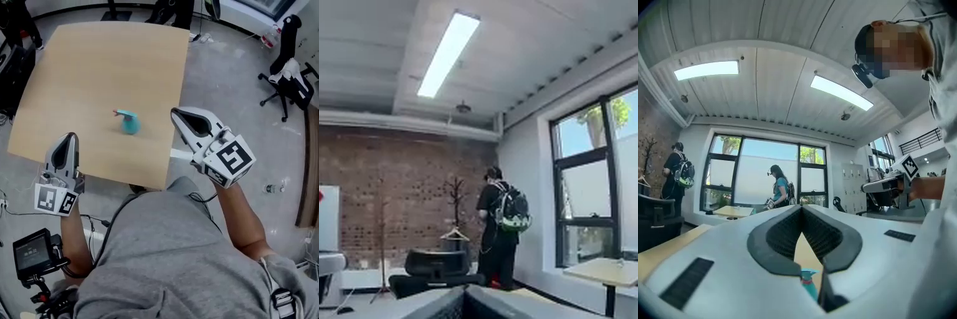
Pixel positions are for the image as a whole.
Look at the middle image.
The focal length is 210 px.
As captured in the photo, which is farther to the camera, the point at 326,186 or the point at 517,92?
the point at 517,92

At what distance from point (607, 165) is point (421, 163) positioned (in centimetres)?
233.8

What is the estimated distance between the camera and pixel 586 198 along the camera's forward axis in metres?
2.269

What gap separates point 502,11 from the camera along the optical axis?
171.1 cm

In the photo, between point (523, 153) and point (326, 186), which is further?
point (523, 153)

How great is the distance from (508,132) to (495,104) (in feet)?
1.552

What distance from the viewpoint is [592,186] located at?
222.9 centimetres

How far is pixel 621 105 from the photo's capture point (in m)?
1.978

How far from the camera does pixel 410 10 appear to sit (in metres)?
1.627

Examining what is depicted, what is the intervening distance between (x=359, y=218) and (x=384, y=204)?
0.379 m

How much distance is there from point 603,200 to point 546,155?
0.913m

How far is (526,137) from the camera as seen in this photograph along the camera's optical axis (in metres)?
2.881

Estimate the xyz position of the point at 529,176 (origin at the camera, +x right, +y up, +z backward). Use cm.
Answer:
(67.0, -21.8, -275.4)

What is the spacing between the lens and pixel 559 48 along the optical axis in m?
2.116

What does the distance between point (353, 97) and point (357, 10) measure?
1.484 metres

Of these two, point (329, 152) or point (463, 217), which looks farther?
point (463, 217)

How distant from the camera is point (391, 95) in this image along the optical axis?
2881mm

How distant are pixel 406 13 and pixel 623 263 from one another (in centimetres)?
263.3

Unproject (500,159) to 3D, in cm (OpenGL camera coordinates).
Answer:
(35.7, 0.2, -335.2)

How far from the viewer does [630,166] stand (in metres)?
1.854

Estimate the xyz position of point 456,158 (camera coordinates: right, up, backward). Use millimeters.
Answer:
(-346, 23, -3241)
